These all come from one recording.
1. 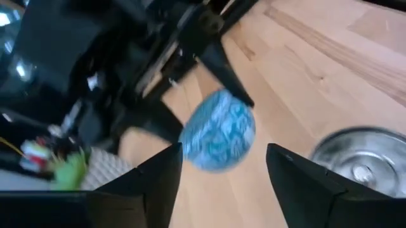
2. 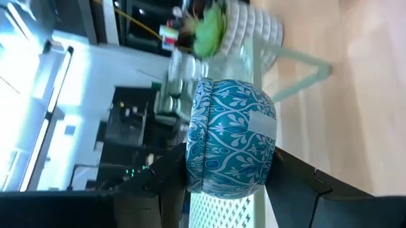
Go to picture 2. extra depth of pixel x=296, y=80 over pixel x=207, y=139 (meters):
0.29
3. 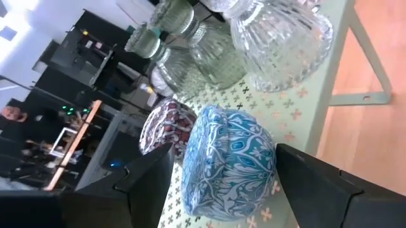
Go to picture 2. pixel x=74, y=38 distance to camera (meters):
3.46
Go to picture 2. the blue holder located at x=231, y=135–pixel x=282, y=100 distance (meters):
0.35
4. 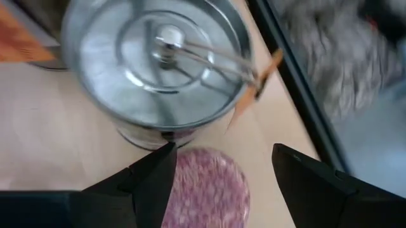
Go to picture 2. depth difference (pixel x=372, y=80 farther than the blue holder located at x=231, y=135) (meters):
0.17
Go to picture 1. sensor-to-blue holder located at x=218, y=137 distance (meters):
0.14
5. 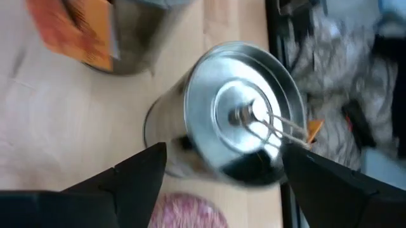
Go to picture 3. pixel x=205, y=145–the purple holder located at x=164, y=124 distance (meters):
0.10
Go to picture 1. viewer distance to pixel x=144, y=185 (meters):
0.06
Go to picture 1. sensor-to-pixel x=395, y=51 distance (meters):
0.26
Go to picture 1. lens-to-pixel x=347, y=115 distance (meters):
0.26
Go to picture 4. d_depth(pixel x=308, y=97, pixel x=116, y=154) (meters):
0.06
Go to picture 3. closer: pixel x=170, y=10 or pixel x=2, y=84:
pixel x=170, y=10
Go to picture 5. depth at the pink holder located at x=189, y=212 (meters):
0.14
